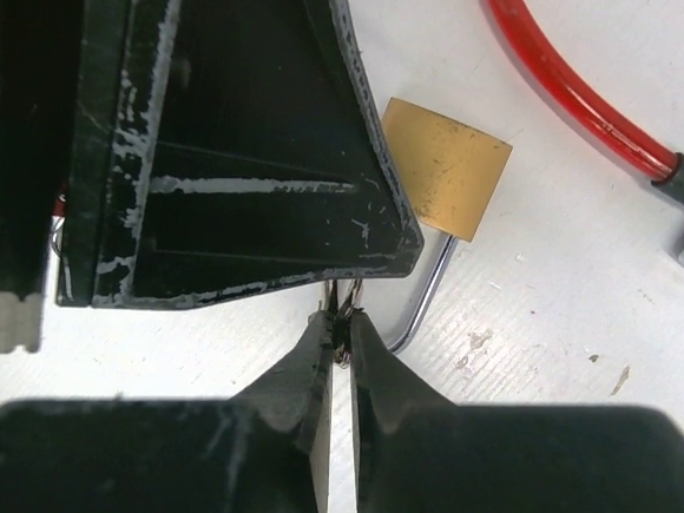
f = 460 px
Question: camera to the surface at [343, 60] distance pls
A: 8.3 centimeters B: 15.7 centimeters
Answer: A: 8.3 centimeters

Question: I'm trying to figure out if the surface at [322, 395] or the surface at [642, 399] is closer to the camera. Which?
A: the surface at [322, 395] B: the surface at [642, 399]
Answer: A: the surface at [322, 395]

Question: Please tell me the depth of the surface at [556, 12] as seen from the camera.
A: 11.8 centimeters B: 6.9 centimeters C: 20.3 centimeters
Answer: C: 20.3 centimeters

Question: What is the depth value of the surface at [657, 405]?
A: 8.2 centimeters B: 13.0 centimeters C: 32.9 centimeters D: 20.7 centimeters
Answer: D: 20.7 centimeters

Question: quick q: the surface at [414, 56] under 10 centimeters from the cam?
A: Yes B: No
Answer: B: No

